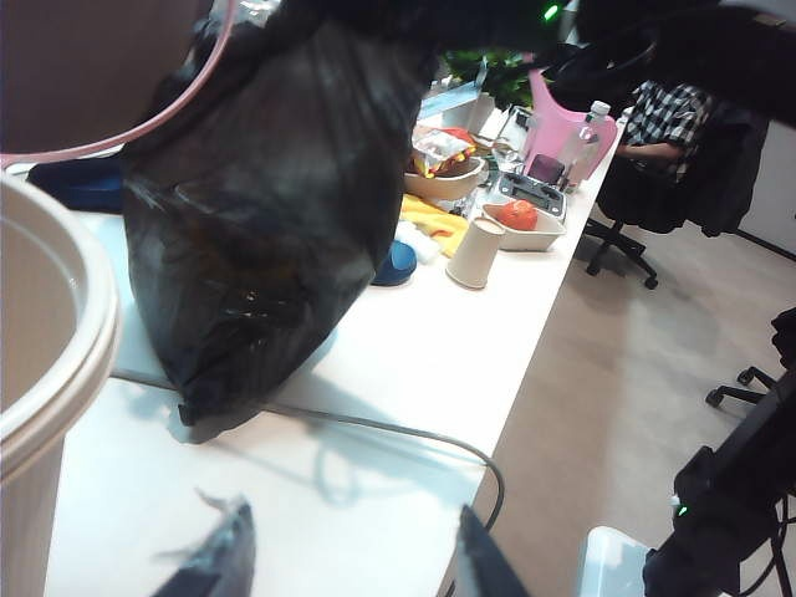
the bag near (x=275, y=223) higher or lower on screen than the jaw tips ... higher
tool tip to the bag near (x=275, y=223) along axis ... 0.361 m
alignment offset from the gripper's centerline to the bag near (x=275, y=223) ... left: 0.101 m, then down: 0.086 m
